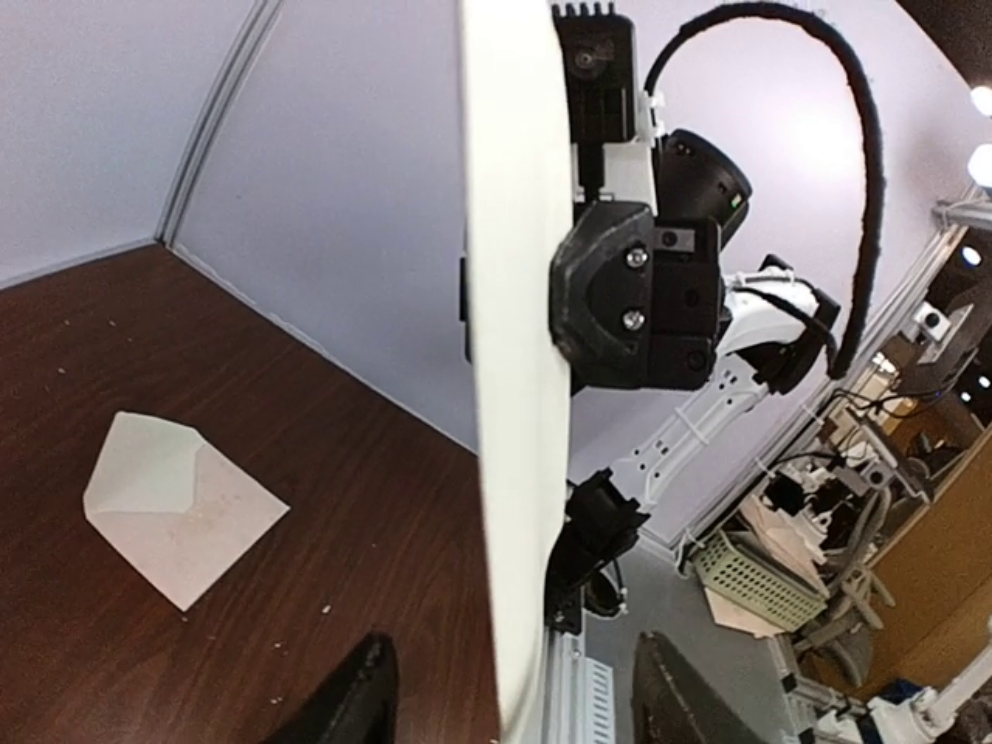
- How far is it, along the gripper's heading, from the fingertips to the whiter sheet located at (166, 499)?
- around 23.9 centimeters
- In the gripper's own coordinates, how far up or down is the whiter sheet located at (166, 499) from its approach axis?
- 15.7 centimeters down
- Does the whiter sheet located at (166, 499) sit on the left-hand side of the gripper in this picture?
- yes
